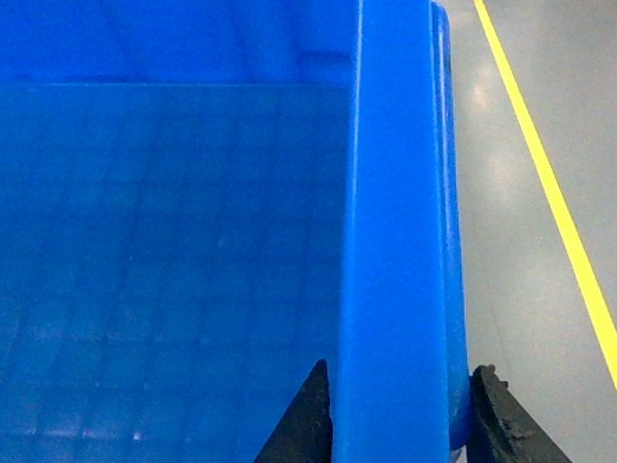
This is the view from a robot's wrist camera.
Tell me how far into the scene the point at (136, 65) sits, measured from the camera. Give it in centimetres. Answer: Approximately 30.3 centimeters
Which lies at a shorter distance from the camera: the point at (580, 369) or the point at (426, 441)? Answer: The point at (426, 441)
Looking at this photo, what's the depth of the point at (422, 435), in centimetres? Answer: Approximately 7.2 centimeters
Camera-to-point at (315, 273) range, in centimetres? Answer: Approximately 25.6 centimeters
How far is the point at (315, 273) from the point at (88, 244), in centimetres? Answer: Approximately 11.1 centimeters
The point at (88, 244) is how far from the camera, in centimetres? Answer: Approximately 27.6 centimeters
